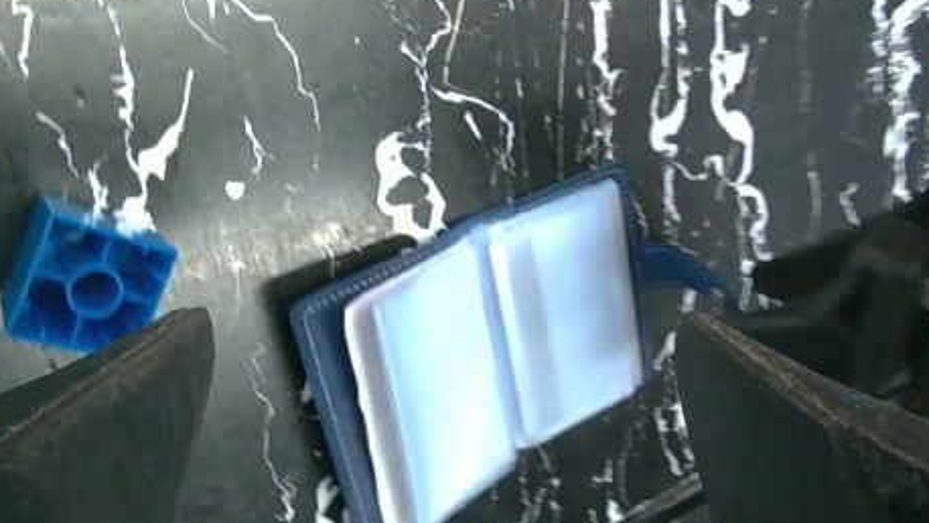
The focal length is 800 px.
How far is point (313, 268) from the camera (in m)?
0.272
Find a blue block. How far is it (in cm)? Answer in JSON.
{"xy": [86, 284], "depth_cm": 19.9}
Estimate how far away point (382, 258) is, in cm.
28.5
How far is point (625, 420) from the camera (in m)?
0.366
